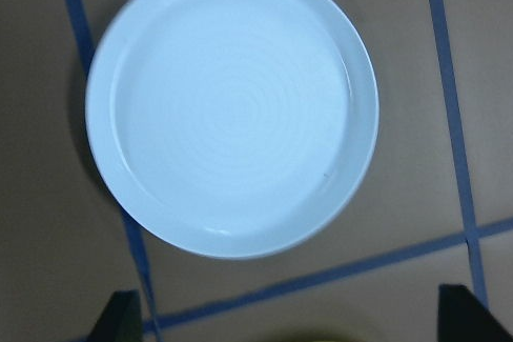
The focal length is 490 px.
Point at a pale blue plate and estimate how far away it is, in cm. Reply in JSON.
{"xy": [232, 106], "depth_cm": 32.6}
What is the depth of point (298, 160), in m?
0.337
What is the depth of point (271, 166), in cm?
33.5
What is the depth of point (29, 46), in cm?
30.7
